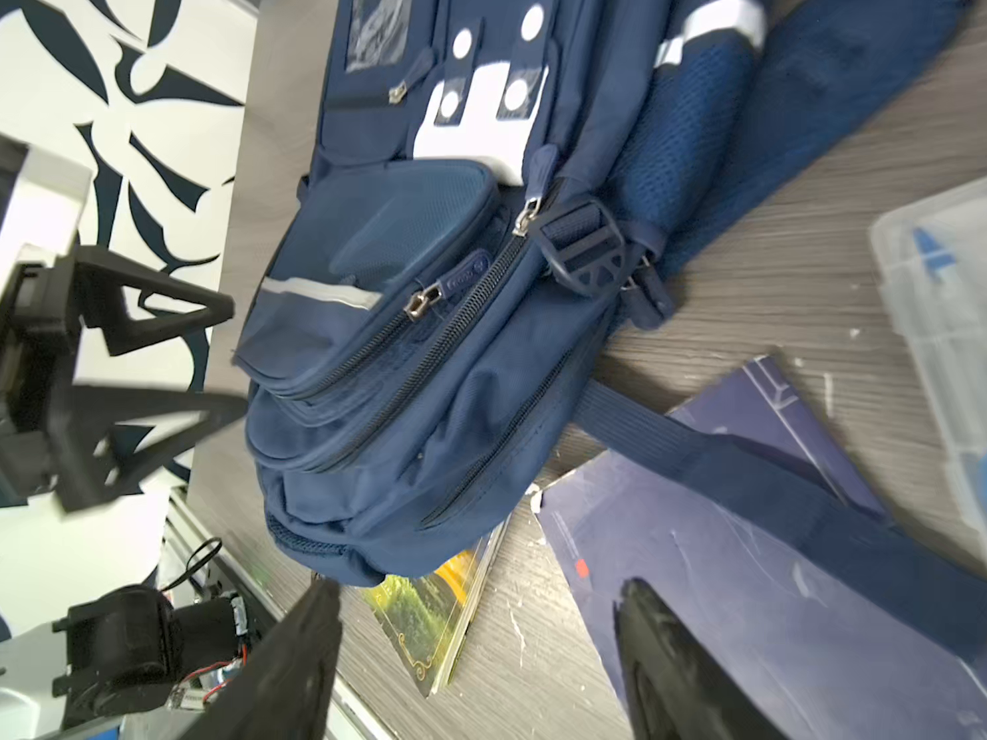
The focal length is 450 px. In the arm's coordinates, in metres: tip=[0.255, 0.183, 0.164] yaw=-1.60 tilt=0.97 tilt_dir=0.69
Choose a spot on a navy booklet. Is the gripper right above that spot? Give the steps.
Navy booklet: at (835, 669)
Spot straight below the gripper: (704, 515)
Offset right in the picture ≈ 0.038 m
Offset up in the picture ≈ -0.047 m
Picture right, in the arm's axes = (cos(yaw), sin(yaw)) = (cos(-1.60), sin(-1.60)) = (-0.029, -1.000)
Picture up, in the arm's axes = (-sin(yaw), cos(yaw)) = (1.000, -0.029)
Move = offset right × picture right + offset up × picture up = 0.038 × (-0.029, -1.000) + (-0.047) × (1.000, -0.029) = (-0.048, -0.037) m
Target = tip + move = (0.255, 0.183) + (-0.048, -0.037) = (0.207, 0.146) m
Length of the move = √((-0.048)² + (-0.037)²) = 0.061 m
Lined up (within 0.02 m)? 0.061 ≥ 0.02, so no
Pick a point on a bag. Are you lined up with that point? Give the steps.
Bag: at (564, 115)
Spot straight below the gripper: (704, 515)
Offset right in the picture ≈ -0.027 m
Offset up in the picture ≈ 0.170 m
Picture right, in the arm's axes = (cos(yaw), sin(yaw)) = (cos(-1.60), sin(-1.60)) = (-0.029, -1.000)
Picture up, in the arm's axes = (-sin(yaw), cos(yaw)) = (1.000, -0.029)
Move = offset right × picture right + offset up × picture up = -0.027 × (-0.029, -1.000) + 0.170 × (1.000, -0.029) = (0.171, 0.022) m
Target = tip + move = (0.255, 0.183) + (0.171, 0.022) = (0.426, 0.205) m
Length of the move = √(0.171² + 0.022²) = 0.172 m
Lined up (within 0.02 m)? 0.172 ≥ 0.02, so no
